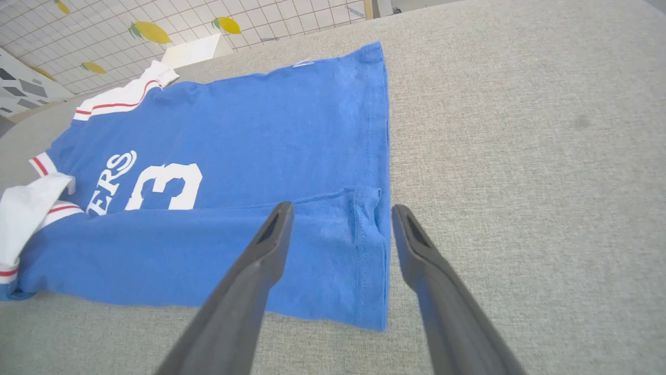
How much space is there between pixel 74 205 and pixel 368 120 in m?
0.319

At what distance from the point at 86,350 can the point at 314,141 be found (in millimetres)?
270

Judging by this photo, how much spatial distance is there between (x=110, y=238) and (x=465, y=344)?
30.1cm

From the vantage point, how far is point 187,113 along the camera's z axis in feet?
0.988

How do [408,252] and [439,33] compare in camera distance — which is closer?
[408,252]

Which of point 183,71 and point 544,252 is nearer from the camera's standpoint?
point 544,252

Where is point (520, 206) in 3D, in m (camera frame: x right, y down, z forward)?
(0.128, 0.014, 0.175)

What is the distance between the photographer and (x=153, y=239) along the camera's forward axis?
0.225 metres

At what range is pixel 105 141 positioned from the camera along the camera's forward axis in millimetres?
313

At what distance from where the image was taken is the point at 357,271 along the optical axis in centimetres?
17.3

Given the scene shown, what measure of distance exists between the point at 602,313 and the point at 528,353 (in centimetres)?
5.0

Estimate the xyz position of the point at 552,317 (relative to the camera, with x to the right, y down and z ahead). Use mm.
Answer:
(129, 78, 147)

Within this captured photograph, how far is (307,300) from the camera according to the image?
173 mm

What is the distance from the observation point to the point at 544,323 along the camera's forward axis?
0.481 feet

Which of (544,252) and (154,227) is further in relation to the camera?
(154,227)

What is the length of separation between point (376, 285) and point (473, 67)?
216mm

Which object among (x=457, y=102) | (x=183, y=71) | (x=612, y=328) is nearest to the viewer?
(x=612, y=328)

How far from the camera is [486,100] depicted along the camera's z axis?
0.217m

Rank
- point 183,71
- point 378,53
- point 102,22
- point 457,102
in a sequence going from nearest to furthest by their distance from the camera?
1. point 457,102
2. point 378,53
3. point 183,71
4. point 102,22

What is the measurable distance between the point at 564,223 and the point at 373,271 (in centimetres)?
12.9

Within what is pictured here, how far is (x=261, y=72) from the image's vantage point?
312mm

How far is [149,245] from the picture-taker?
0.739 ft

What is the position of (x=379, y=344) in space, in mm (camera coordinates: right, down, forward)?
(29, 99, 160)
